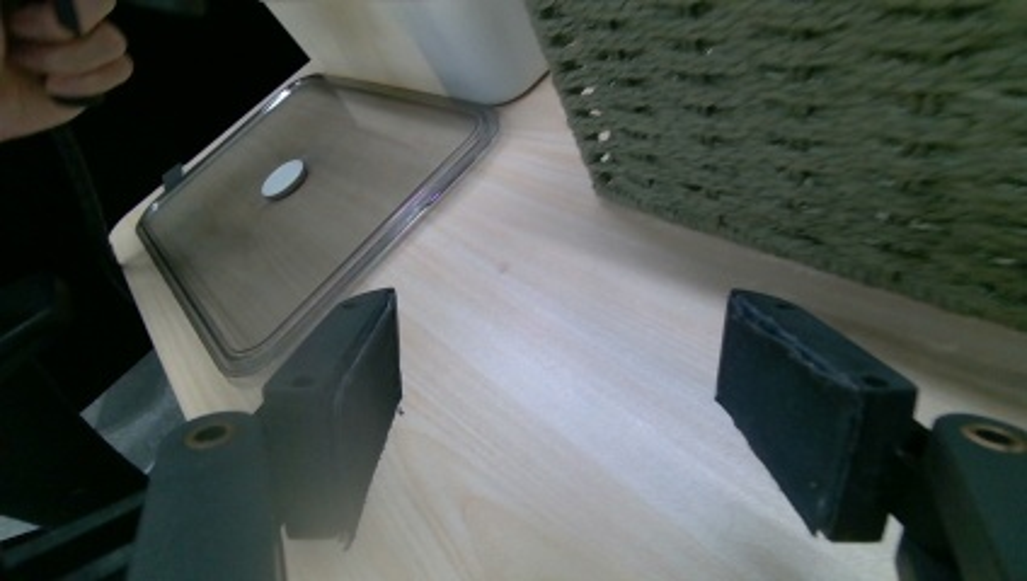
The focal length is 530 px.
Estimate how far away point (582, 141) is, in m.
0.211
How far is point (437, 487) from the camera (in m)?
0.181
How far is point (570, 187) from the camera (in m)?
0.247
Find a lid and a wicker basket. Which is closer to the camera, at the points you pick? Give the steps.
Lid: at (279, 219), depth ≈ 34.3 cm
Wicker basket: at (807, 127), depth ≈ 13.7 cm
Compare the depths: 13.7 < 34.3
Closer: wicker basket
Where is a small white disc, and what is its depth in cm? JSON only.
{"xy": [287, 175], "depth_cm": 36.7}
